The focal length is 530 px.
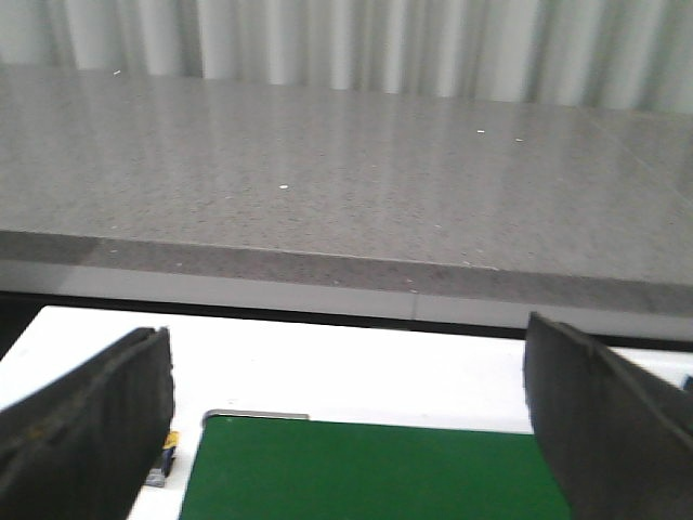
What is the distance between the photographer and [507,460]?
38.3cm

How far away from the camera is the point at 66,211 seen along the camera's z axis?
1.940ft

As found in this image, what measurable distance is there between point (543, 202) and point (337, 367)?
1.165 feet

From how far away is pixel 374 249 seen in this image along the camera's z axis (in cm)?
56.7

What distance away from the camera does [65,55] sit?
1086mm

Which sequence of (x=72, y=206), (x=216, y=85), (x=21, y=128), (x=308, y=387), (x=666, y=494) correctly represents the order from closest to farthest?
(x=666, y=494) < (x=308, y=387) < (x=72, y=206) < (x=21, y=128) < (x=216, y=85)

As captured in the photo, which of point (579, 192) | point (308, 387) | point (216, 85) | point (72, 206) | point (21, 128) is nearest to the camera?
point (308, 387)

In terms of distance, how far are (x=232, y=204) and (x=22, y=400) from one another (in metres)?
0.571

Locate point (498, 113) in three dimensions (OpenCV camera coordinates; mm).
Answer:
(294, -238, 1036)

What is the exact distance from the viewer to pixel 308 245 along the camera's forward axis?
566 mm

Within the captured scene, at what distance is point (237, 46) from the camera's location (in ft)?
3.492

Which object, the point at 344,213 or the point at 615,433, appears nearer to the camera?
the point at 615,433

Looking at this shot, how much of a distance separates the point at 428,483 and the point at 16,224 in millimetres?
481

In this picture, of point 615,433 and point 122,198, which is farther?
point 122,198

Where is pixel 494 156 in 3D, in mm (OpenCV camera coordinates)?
(228, -123, 828)

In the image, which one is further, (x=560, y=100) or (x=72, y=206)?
(x=560, y=100)

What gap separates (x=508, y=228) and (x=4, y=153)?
66.1 cm

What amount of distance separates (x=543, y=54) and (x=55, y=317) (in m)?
0.979

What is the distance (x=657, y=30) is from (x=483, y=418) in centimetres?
90.5

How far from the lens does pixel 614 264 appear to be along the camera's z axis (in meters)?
0.575

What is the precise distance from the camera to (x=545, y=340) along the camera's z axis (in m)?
0.102

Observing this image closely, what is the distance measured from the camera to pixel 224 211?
2.020 ft

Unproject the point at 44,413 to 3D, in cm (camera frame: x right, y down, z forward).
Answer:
(-3.9, 2.3, 6.9)
